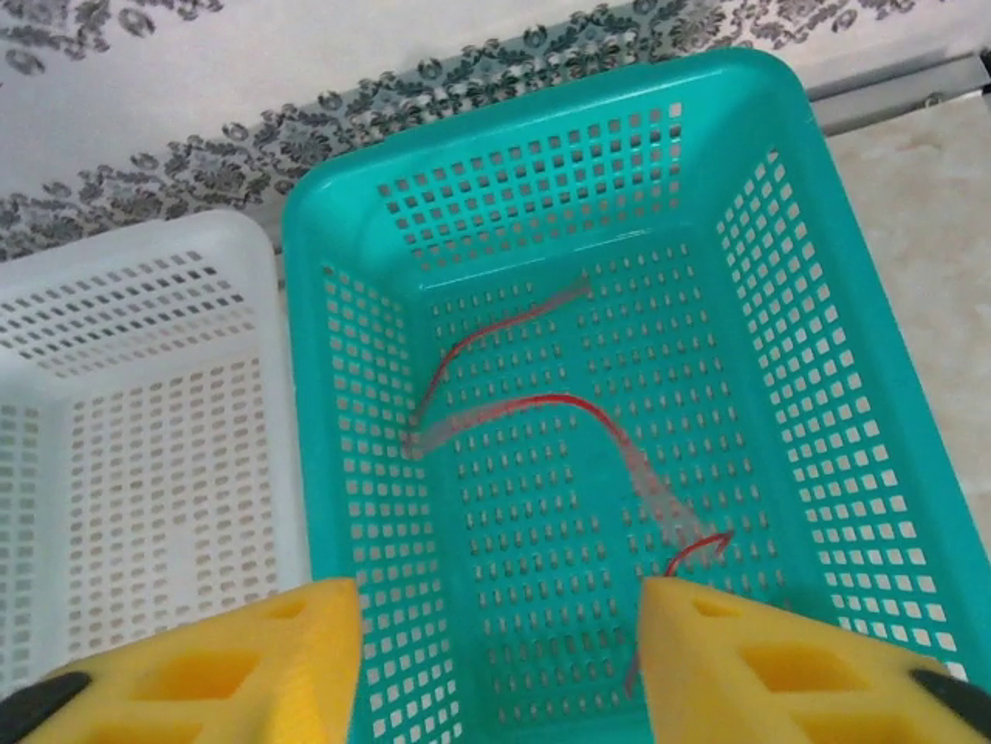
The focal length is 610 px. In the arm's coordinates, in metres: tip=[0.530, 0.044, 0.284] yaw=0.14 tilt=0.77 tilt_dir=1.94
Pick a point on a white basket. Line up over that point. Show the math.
White basket: pixel (152, 518)
Spot straight below the gripper: (596, 577)
Gap right in the image ≈ -0.286 m
Gap up in the image ≈ 0.036 m
Image right, in the arm's axes = (cos(yaw), sin(yaw)) = (cos(0.14), sin(0.14)) = (0.990, 0.140)
Image up, in the arm's axes = (-sin(yaw), cos(yaw)) = (-0.140, 0.990)
Move = gap right · image right + gap up · image up = -0.286 · (0.990, 0.140) + 0.036 · (-0.140, 0.990) = (-0.288, -0.004) m
New position = tip + move = (0.530, 0.044) + (-0.288, -0.004) = (0.242, 0.040) m
Length of the move = √((-0.288)² + (-0.004)²) = 0.288 m
Already lined up (within 0.02 m)? 0.288 ≥ 0.02, so no
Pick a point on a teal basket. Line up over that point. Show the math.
Teal basket: pixel (734, 337)
Spot straight below the gripper: (596, 577)
Gap right in the image ≈ 0.086 m
Gap up in the image ≈ 0.133 m
Image right, in the arm's axes = (cos(yaw), sin(yaw)) = (cos(0.14), sin(0.14)) = (0.990, 0.140)
Image up, in the arm's axes = (-sin(yaw), cos(yaw)) = (-0.140, 0.990)
Move = gap right · image right + gap up · image up = 0.086 · (0.990, 0.140) + 0.133 · (-0.140, 0.990) = (0.067, 0.144) m
New position = tip + move = (0.530, 0.044) + (0.067, 0.144) = (0.597, 0.188) m
Length of the move = √(0.067² + 0.144²) = 0.159 m
Already lined up (within 0.02 m)? 0.159 ≥ 0.02, so no
